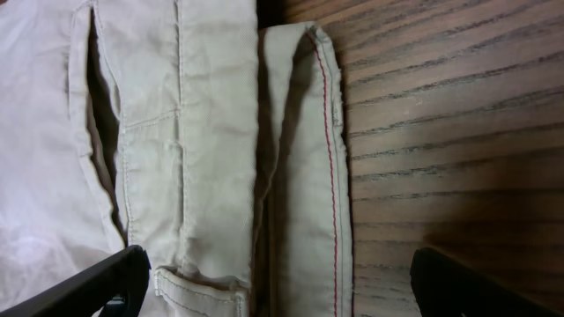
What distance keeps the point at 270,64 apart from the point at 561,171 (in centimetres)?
10.5

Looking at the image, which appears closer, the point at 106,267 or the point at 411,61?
the point at 106,267

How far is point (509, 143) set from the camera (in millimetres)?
94

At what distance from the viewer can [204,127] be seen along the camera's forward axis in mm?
119

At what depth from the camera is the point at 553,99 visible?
88 mm

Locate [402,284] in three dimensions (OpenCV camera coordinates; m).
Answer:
(0.049, 0.050, 0.112)

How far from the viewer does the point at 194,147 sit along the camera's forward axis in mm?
121

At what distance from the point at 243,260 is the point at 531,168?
0.338 ft

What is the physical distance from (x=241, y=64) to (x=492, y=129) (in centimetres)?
9.4

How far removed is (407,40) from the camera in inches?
4.21

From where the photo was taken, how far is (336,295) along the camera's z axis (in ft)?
0.412

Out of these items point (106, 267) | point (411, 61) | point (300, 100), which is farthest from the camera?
point (300, 100)

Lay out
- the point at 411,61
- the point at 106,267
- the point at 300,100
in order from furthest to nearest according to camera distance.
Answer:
the point at 300,100 → the point at 411,61 → the point at 106,267

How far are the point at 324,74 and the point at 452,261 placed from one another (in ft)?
0.271

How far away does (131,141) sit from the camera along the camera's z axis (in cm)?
15.0

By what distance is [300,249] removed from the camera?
0.133 metres

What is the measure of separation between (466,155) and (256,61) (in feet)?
0.277

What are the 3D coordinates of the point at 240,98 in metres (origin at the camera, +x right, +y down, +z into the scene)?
(-0.016, -0.023, 0.113)

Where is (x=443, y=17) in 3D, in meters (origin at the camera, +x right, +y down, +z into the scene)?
(0.059, -0.050, 0.101)

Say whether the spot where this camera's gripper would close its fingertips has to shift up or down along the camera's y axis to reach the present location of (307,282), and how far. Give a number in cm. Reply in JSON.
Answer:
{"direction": "down", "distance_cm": 2.3}

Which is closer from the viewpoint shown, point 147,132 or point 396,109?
point 396,109

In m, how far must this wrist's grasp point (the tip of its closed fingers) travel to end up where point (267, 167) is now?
0.043

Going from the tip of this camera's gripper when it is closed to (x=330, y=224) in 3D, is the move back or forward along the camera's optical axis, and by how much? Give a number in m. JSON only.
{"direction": "forward", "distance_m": 0.031}

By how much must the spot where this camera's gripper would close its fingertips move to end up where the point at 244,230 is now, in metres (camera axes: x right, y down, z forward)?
(-0.013, -0.007, 0.015)

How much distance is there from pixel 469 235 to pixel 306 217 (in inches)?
2.47

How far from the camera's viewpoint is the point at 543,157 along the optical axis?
9.0cm
